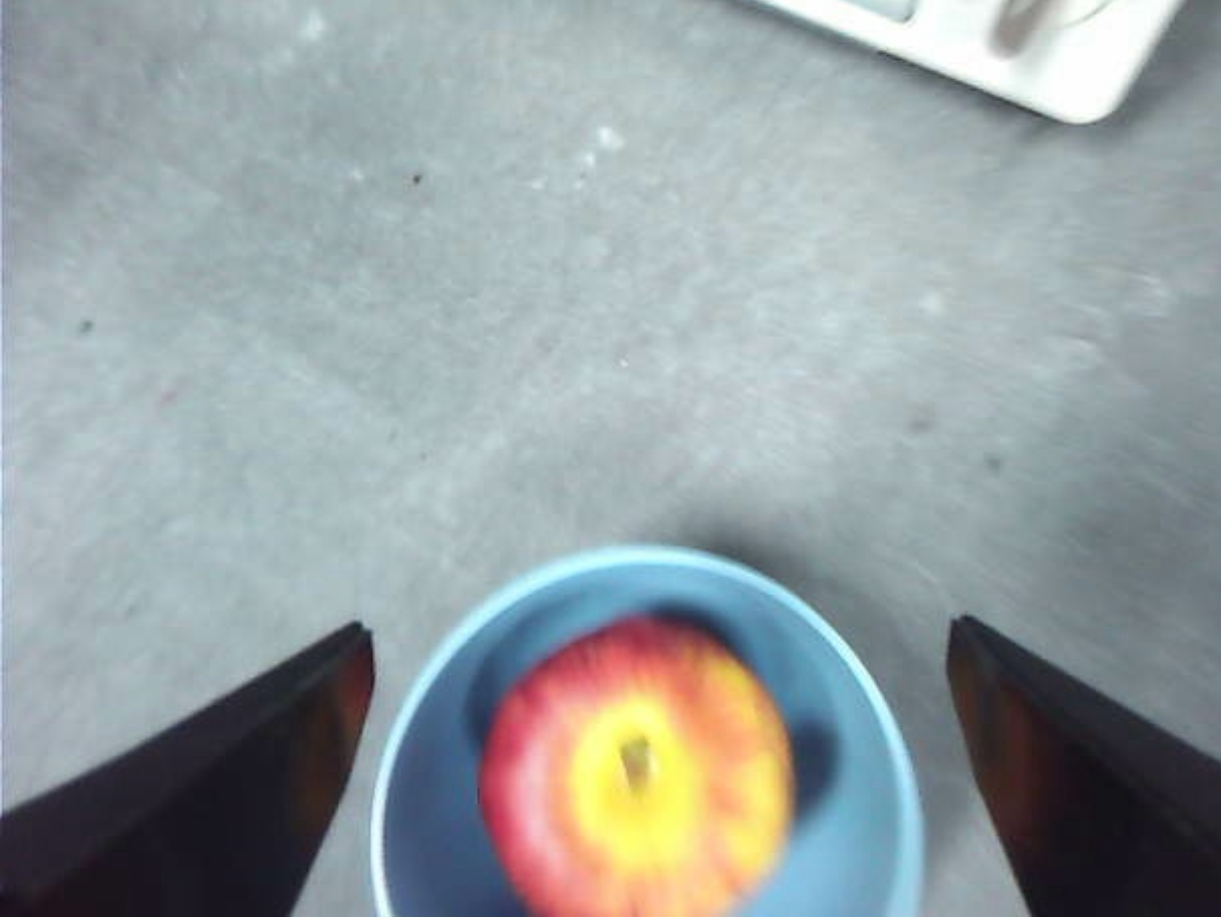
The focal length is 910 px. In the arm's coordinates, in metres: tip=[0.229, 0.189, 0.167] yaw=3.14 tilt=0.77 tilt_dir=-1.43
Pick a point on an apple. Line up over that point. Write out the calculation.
Apple: at (639, 768)
Where the gripper would land: (711, 705)
Error right in the picture ≈ -0.016 m
Error up in the picture ≈ -0.012 m
Picture right, in the arm's axes = (cos(yaw), sin(yaw)) = (cos(3.14), sin(3.14)) = (-1.000, 0.002)
Picture up, in the arm's axes = (-sin(yaw), cos(yaw)) = (-0.002, -1.000)
Move = error right · picture right + error up · picture up = -0.016 · (-1.000, 0.002) + (-0.012) · (-0.002, -1.000) = (0.016, 0.012) m
New position = tip + move = (0.229, 0.189) + (0.016, 0.012) = (0.245, 0.201) m
Length of the move = √(0.016² + 0.012²) = 0.02000 m
Lined up before moving (within 0.02 m)? 0.02000 ≥ 0.02, so no
